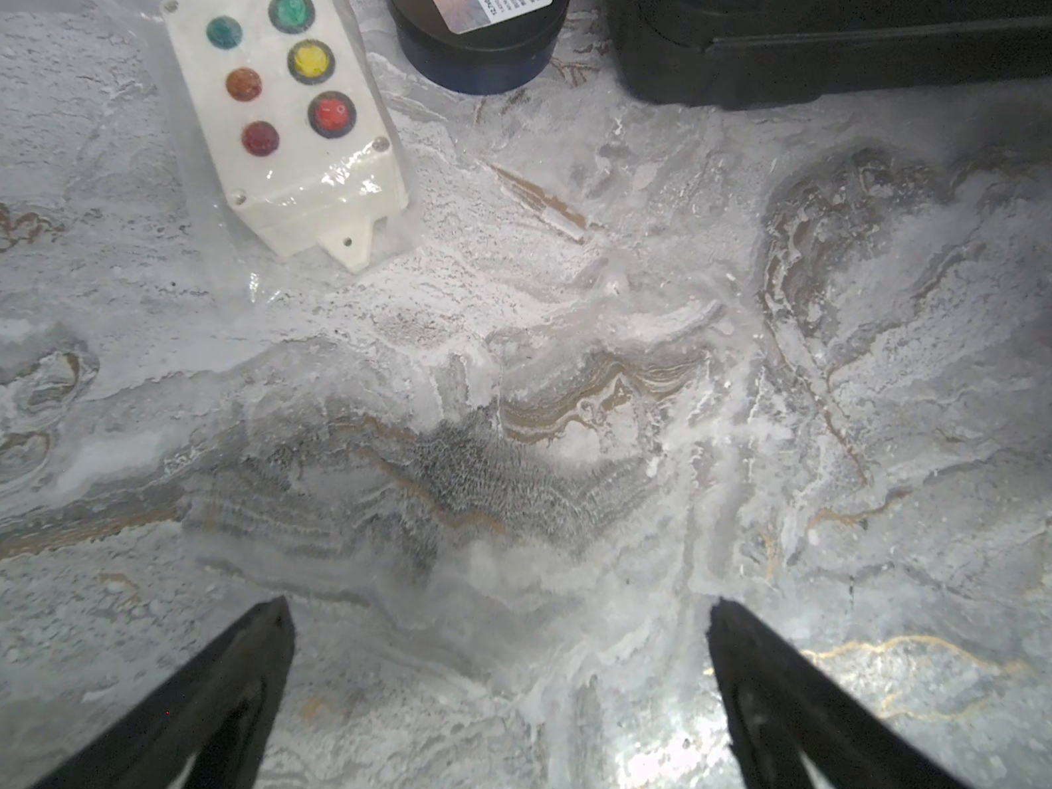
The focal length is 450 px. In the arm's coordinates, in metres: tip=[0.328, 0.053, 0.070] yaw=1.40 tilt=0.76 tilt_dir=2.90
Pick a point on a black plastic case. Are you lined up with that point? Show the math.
Black plastic case: pixel (733, 54)
Going straight down, the gripper lands at: (490, 587)
Offset right in the picture ≈ 0.092 m
Offset up in the picture ≈ 0.179 m
Picture right, in the arm's axes = (cos(yaw), sin(yaw)) = (cos(1.40), sin(1.40)) = (0.170, 0.985)
Picture up, in the arm's axes = (-sin(yaw), cos(yaw)) = (-0.985, 0.170)
Move = offset right · picture right + offset up · picture up = 0.092 · (0.170, 0.985) + 0.179 · (-0.985, 0.170) = (-0.161, 0.121) m
Goal = tip + move = (0.328, 0.053) + (-0.161, 0.121) = (0.167, 0.174) m
Length of the move = √((-0.161)² + 0.121²) = 0.201 m
Lined up (within 0.02 m)? 0.201 ≥ 0.02, so no
